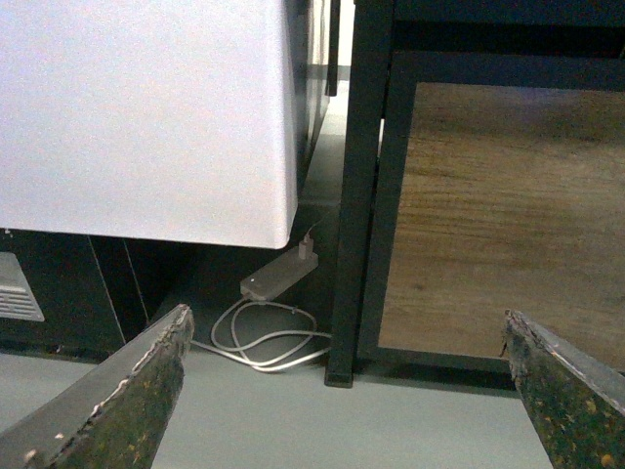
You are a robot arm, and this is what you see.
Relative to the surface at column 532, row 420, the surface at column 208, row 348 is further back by 0.717 m.
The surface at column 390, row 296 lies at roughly 0.584 m from the camera.
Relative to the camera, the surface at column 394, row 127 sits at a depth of 0.447 m.
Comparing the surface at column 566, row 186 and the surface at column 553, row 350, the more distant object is the surface at column 566, row 186.
